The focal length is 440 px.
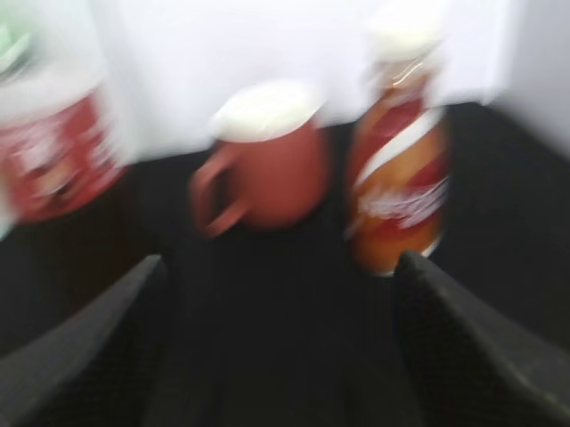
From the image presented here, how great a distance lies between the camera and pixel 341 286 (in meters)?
0.223

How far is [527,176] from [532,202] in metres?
0.028

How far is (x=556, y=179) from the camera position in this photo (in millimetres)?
276

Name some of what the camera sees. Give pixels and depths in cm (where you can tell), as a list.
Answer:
- orange-labelled bottle [402,186]: 18.5 cm
- red mug [268,164]

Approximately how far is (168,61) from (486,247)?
0.278 metres

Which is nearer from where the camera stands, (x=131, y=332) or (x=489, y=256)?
(x=131, y=332)

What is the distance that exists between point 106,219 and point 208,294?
0.111m

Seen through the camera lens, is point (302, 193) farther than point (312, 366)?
Yes

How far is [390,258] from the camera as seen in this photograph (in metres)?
0.212

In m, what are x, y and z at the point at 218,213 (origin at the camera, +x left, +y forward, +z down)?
(0.045, 0.284, 0.010)

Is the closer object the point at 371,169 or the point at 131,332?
the point at 131,332

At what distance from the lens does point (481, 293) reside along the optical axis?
0.211 m

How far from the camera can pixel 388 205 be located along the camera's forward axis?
0.627ft

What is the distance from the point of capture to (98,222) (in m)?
0.292

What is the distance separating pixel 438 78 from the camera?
0.390m

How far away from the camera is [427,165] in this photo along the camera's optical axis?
18.4 centimetres

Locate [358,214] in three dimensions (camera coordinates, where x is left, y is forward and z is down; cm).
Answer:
(-3.4, 20.5, 0.8)

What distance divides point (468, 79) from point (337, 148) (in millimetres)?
150
